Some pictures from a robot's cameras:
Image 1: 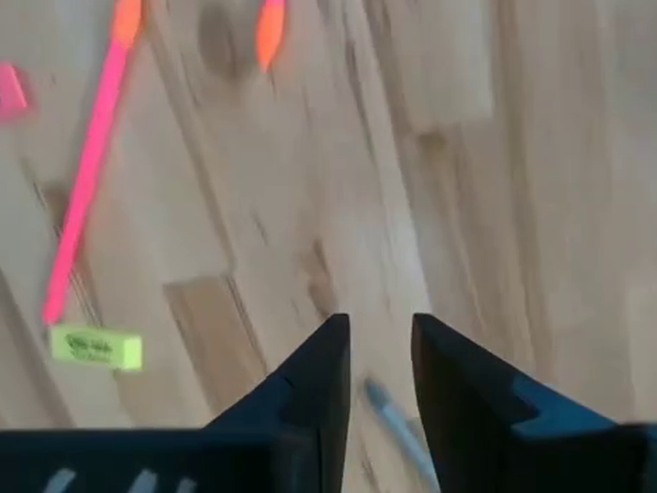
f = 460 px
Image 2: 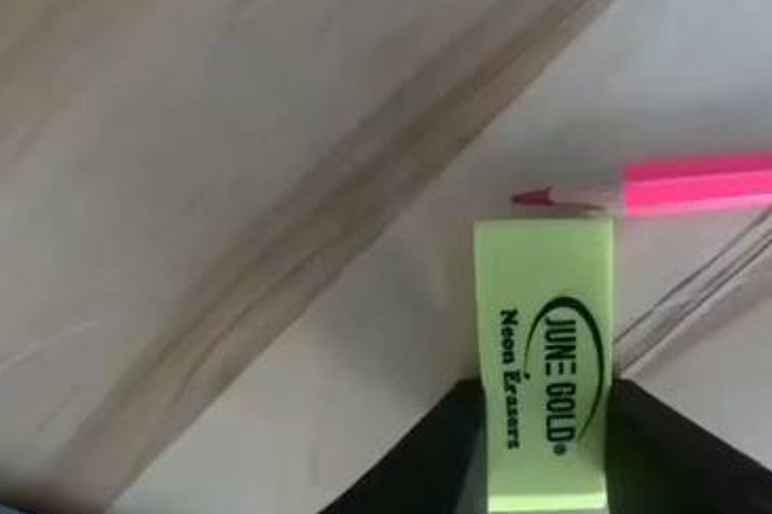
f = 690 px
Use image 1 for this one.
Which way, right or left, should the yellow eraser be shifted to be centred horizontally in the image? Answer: right
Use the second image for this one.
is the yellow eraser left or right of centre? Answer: right
